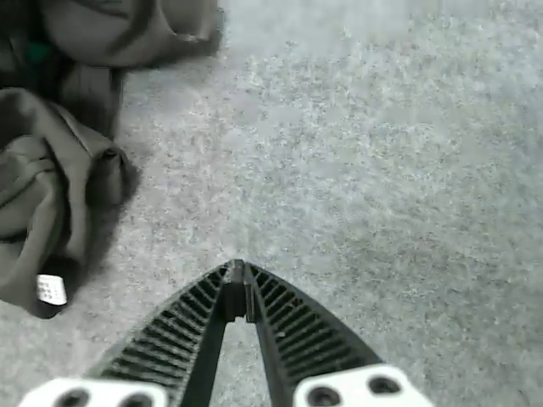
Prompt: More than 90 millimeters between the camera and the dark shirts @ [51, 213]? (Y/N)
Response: Y

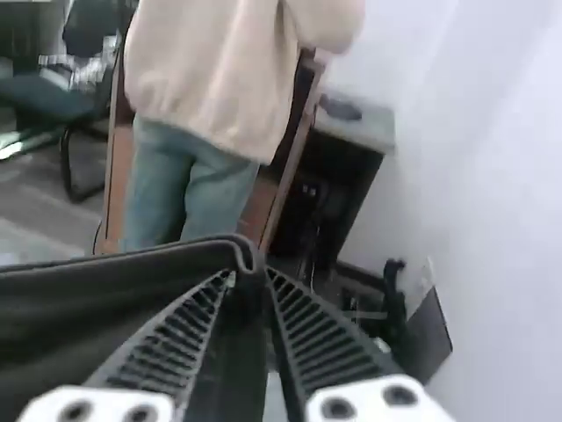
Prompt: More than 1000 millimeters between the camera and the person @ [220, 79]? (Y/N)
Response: N

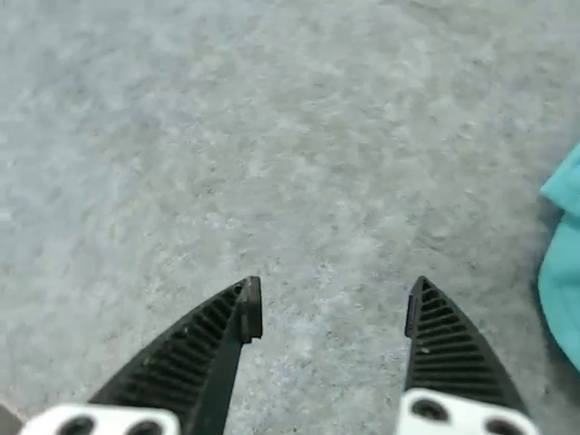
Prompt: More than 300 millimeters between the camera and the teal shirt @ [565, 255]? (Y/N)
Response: N

